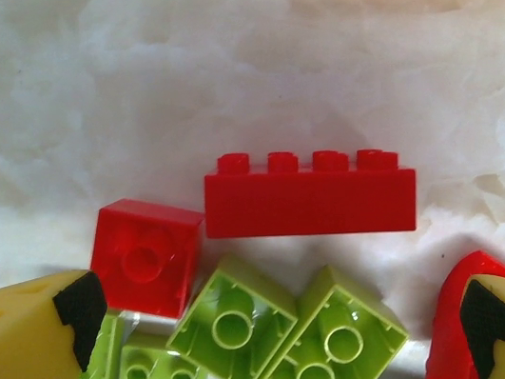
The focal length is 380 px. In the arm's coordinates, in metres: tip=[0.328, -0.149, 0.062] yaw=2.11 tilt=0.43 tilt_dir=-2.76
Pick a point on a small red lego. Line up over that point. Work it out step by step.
Small red lego: pixel (146, 257)
Going straight down, the gripper lands at: (272, 239)
Offset right in the picture: about -0.042 m
Offset up in the picture: about 0.000 m
Picture right, in the arm's axes = (cos(yaw), sin(yaw)) = (cos(2.11), sin(2.11)) = (-0.513, 0.858)
Picture up, in the arm's axes = (-sin(yaw), cos(yaw)) = (-0.858, -0.513)
Move = offset right * picture right + offset up * picture up = -0.042 * (-0.513, 0.858) + 0.000 * (-0.858, -0.513) = (0.022, -0.036) m
Goal = tip + move = (0.328, -0.149) + (0.022, -0.036) = (0.350, -0.185) m
Distance to move = sqrt(0.022^2 + (-0.036)^2) = 0.042 m
Lined up to begin with (within 0.02 m)? 0.042 >= 0.02, so no
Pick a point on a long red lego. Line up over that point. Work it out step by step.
Long red lego: pixel (310, 199)
Going straight down, the gripper lands at: (272, 239)
Offset right in the picture: about 0.010 m
Offset up in the picture: about 0.021 m
Picture right, in the arm's axes = (cos(yaw), sin(yaw)) = (cos(2.11), sin(2.11)) = (-0.513, 0.858)
Picture up, in the arm's axes = (-sin(yaw), cos(yaw)) = (-0.858, -0.513)
Move = offset right * picture right + offset up * picture up = 0.010 * (-0.513, 0.858) + 0.021 * (-0.858, -0.513) = (-0.023, -0.002) m
Goal = tip + move = (0.328, -0.149) + (-0.023, -0.002) = (0.305, -0.151) m
Distance to move = sqrt((-0.023)^2 + (-0.002)^2) = 0.023 m
Lined up to begin with (within 0.02 m)? 0.023 >= 0.02, so no
